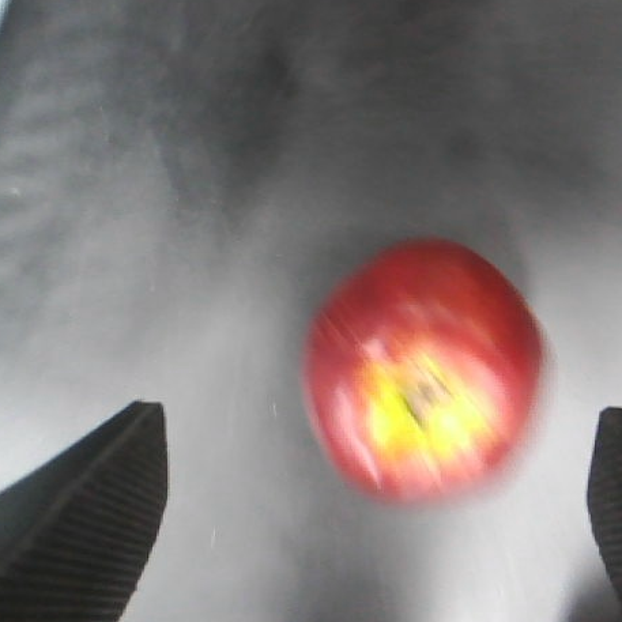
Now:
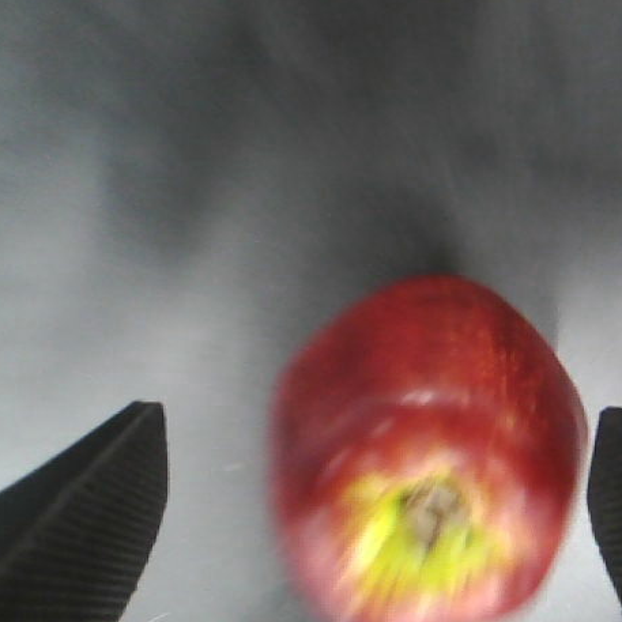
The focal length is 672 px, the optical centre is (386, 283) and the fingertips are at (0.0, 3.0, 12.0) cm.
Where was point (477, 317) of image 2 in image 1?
[451, 259]
